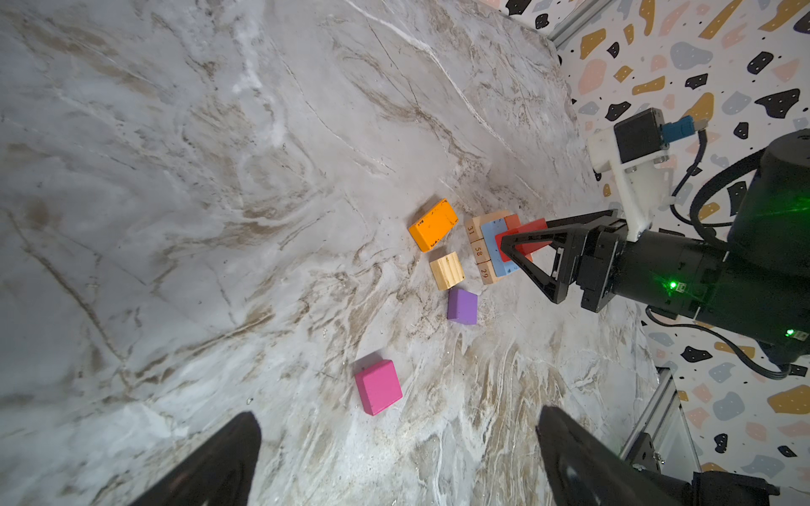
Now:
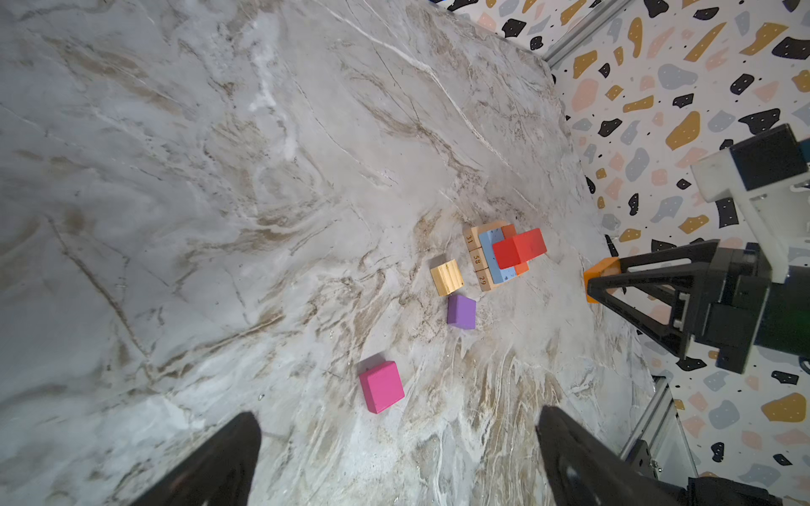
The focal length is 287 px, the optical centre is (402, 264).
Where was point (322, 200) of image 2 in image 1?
[314, 190]
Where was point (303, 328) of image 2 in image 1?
[294, 327]
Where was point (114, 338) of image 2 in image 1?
[85, 342]
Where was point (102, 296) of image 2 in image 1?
[71, 297]
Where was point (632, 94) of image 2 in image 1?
[642, 75]
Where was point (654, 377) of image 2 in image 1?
[658, 369]
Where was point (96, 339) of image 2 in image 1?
[65, 344]
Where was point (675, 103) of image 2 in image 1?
[687, 84]
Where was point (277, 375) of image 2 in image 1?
[267, 377]
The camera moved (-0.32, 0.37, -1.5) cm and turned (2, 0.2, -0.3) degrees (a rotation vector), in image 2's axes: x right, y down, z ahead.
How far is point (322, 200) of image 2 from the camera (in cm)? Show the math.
Match in image 1: (314, 190)
Lens distortion: small
With the camera's turn undone = (314, 190) rotated by (-2, -0.2, 0.3) degrees = (314, 200)
Parallax in x = 314 − 322 = -8 px, too small to triangulate
Depth by eye ≈ 26.3 cm
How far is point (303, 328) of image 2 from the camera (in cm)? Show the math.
Match in image 1: (294, 327)
Lens distortion: small
With the camera's turn undone = (294, 327) rotated by (-2, -0.2, 0.3) degrees = (292, 337)
Parallax in x = 292 − 303 = -11 px
Pixels from centre = 292 − 402 = -110 px
Depth = (focal length × move right − pixels from centre × move ahead) ÷ parallax = (287 × (-0.32) − (-110) × (-1.5)) ÷ (-11) = (-91.84 − 165) ÷ (-11) = -256.84 ÷ (-11) = 23.3 cm
